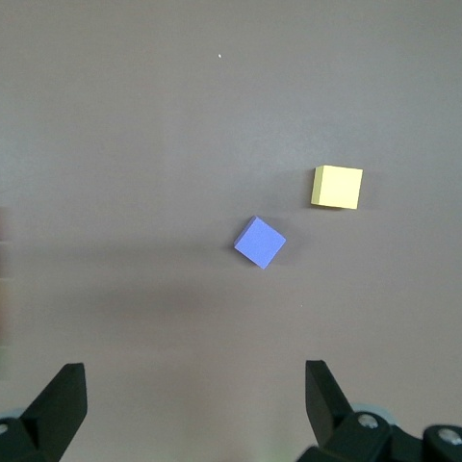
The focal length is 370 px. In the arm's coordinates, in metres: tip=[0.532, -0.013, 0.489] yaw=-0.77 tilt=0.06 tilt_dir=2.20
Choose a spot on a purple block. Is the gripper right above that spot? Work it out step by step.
Purple block: at (260, 241)
Where the gripper would land: (228, 236)
Gap right in the image ≈ 0.052 m
Gap up in the image ≈ 0.001 m
Image right, in the arm's axes = (cos(yaw), sin(yaw)) = (cos(-0.77), sin(-0.77)) = (0.718, -0.696)
Image up, in the arm's axes = (-sin(yaw), cos(yaw)) = (0.696, 0.718)
Move = gap right × image right + gap up × image up = 0.052 × (0.718, -0.696) + 0.001 × (0.696, 0.718) = (0.038, -0.035) m
Goal = tip + move = (0.532, -0.013) + (0.038, -0.035) = (0.570, -0.048) m
Length of the move = √(0.038² + (-0.035)²) = 0.052 m
Lined up (within 0.02 m)? 0.052 ≥ 0.02, so no
